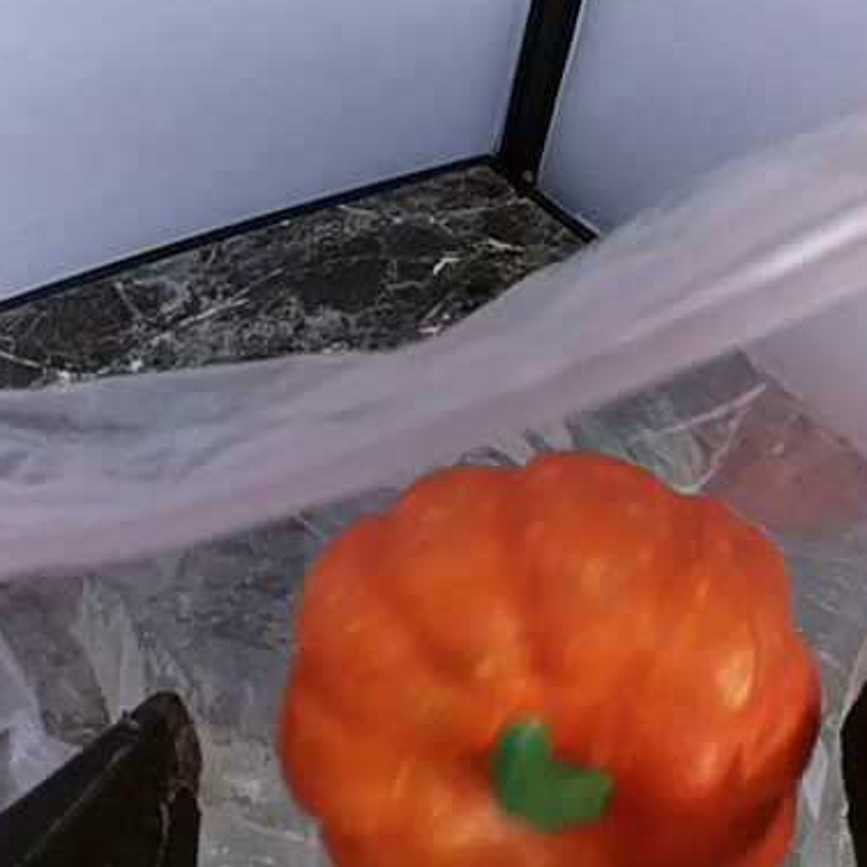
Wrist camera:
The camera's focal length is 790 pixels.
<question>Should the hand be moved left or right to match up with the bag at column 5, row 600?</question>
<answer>Left</answer>
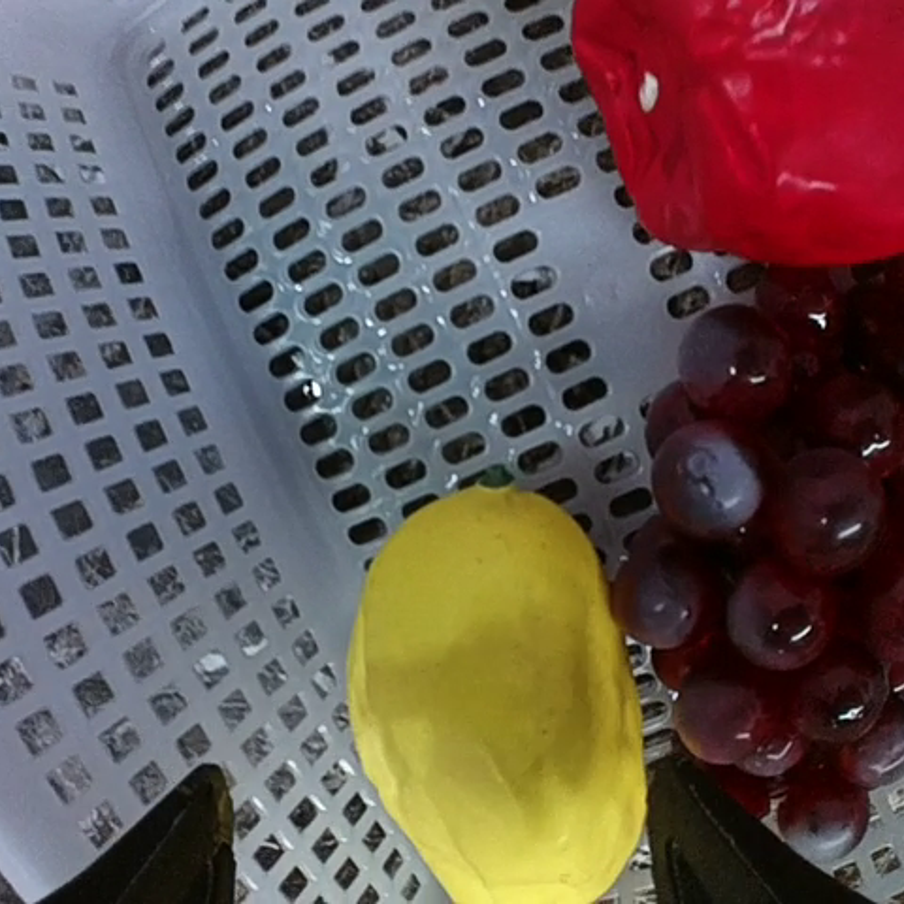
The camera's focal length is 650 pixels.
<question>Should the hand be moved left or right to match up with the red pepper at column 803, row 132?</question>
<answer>Right</answer>
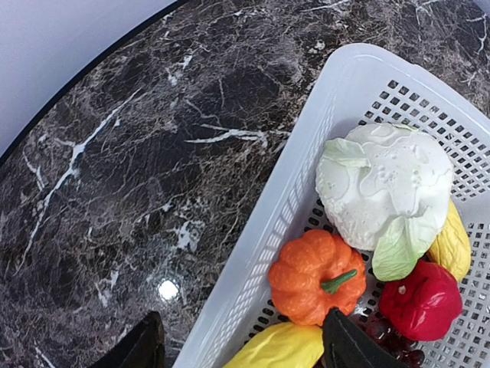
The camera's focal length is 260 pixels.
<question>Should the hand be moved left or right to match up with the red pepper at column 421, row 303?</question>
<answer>Right</answer>
